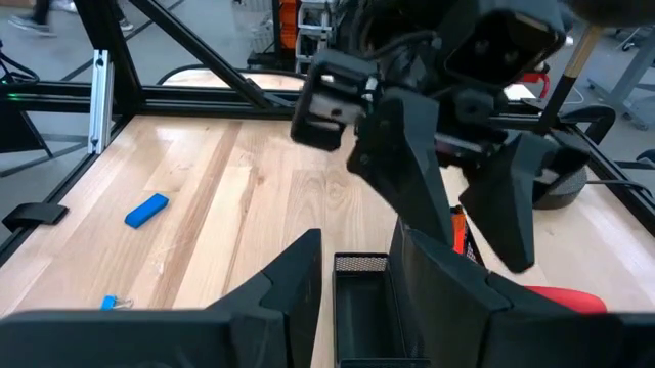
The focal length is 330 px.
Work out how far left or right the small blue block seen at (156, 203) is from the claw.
The left/right displacement of the small blue block seen at (156, 203) relative to the tool tip is 0.217 metres to the left.

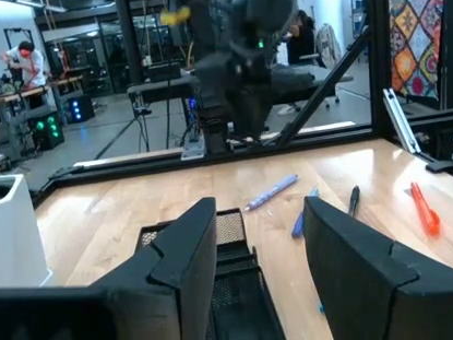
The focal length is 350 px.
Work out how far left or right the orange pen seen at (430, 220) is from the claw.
The left/right displacement of the orange pen seen at (430, 220) relative to the tool tip is 0.240 metres to the right.

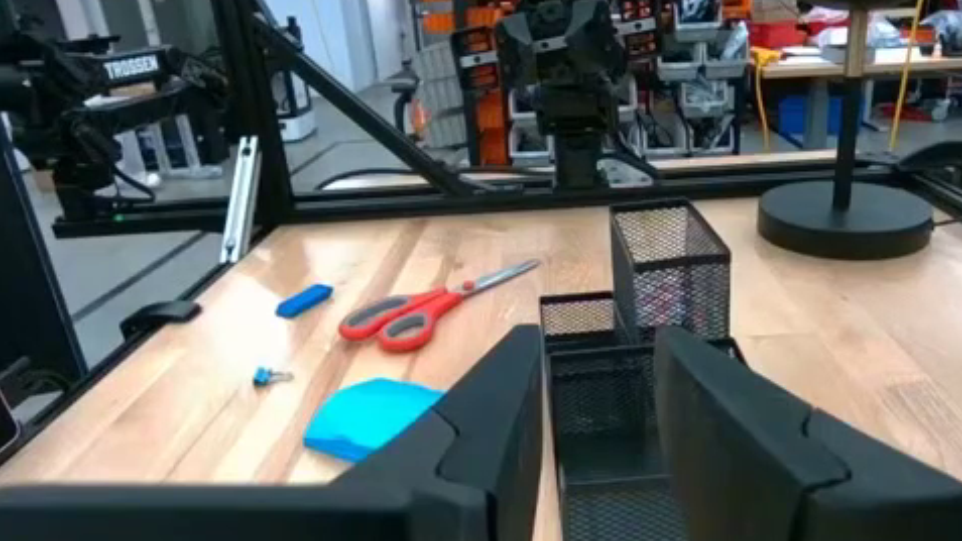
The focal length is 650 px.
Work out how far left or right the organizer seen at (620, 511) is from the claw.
The left/right displacement of the organizer seen at (620, 511) relative to the tool tip is 0.031 metres to the right.

